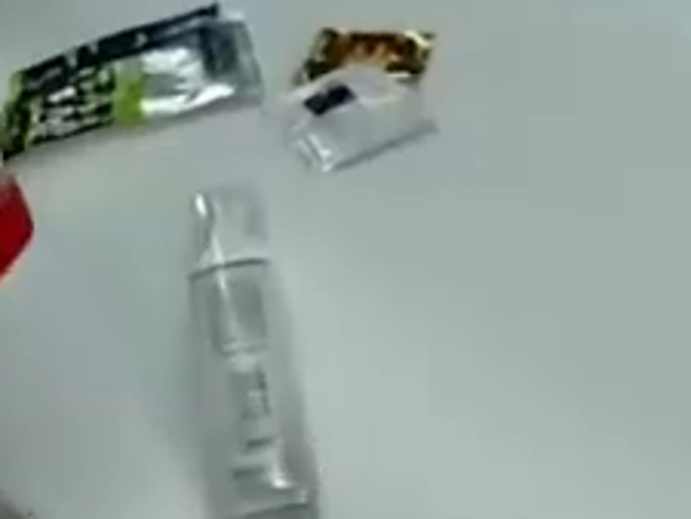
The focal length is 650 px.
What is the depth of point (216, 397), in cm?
18.0
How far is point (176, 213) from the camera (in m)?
0.27
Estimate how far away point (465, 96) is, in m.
0.30
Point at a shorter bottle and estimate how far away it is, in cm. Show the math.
Pixel: (253, 397)
Opposite edges: (200, 368), (292, 359)
Size in pixels = sqrt((292 - 200)^2 + (368 - 359)^2) = 92 px
Physical size: about 2.7 cm
Distance from the camera = focal length * physical size / size in pixels = 650 * 2.7 / 92 = 19.1 cm
